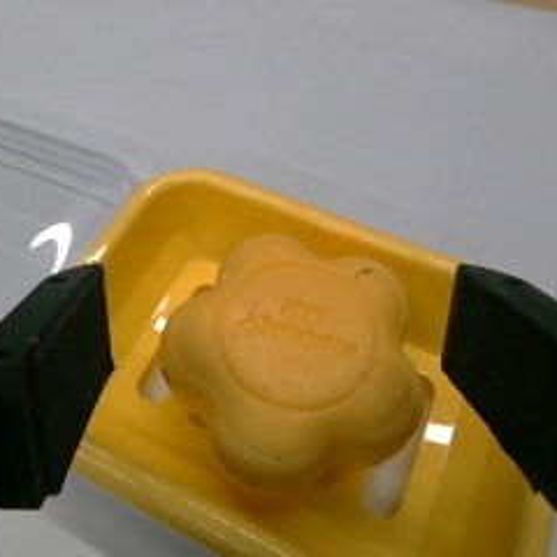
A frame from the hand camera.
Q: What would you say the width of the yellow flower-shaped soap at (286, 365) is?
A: 5.8 cm
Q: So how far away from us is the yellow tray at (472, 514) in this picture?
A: 12.3 cm
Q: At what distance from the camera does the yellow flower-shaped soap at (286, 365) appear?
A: 11.3 cm
